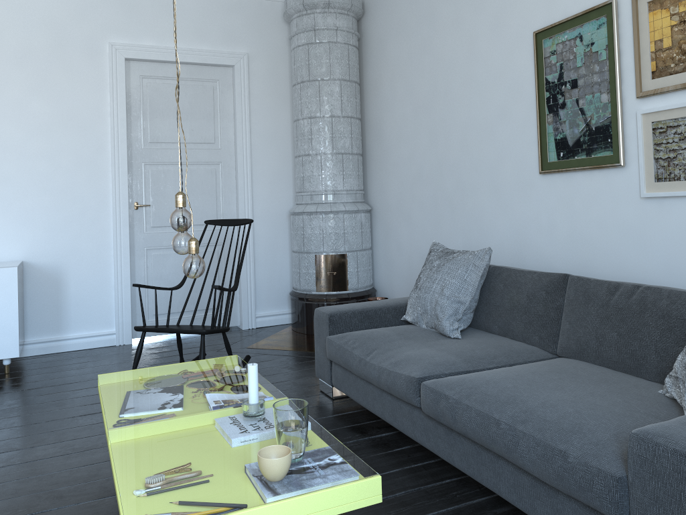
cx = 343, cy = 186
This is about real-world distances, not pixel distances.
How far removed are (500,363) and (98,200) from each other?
3.52 metres

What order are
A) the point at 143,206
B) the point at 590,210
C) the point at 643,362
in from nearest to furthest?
the point at 643,362
the point at 590,210
the point at 143,206

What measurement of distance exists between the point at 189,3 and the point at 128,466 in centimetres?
646

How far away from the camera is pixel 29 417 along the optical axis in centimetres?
316

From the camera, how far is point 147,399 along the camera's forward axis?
824 cm

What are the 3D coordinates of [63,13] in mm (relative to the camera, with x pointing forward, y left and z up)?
(4726, 2235, 1393)

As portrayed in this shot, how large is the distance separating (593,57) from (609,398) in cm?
174

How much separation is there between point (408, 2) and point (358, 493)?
3886mm

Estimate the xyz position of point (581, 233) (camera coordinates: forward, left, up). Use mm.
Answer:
(3109, -1259, -242)

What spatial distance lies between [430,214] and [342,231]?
851 millimetres

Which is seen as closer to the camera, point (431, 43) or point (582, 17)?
point (582, 17)

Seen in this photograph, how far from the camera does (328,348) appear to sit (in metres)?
3.19

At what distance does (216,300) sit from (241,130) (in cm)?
152

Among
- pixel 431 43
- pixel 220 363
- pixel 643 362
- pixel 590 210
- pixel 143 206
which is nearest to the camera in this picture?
pixel 643 362

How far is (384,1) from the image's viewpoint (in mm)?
4960

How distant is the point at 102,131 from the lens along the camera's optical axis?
15.8 feet

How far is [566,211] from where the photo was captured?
3.20 meters

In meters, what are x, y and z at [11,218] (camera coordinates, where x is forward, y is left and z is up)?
(4.51, 2.54, -0.24)

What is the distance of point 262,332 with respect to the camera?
200 inches

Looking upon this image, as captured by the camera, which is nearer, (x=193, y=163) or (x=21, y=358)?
(x=21, y=358)

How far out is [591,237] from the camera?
120 inches

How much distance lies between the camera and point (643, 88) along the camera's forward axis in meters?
2.75
